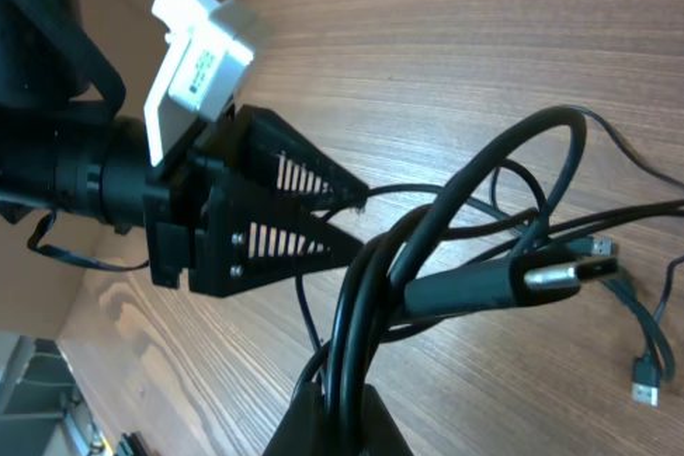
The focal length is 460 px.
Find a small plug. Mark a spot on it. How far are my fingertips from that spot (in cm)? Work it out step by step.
Where the fingertips would meet: at (340, 405), depth ≈ 9.5 cm
Small plug: at (646, 368), depth ≈ 30.4 cm
Ahead = object depth - fingertip depth = 30.4 - 9.5 = 20.9 cm
Right of the fingertips ≈ 20.6 cm
Down from the fingertips ≈ 5.3 cm
Distance = sqrt(ahead^2 + right^2 + down^2) = sqrt(20.9^2 + 20.6^2 + 5.3^2) = 29.8 cm
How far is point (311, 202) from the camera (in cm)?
26.8
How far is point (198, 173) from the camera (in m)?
0.214
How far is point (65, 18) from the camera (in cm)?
20.2
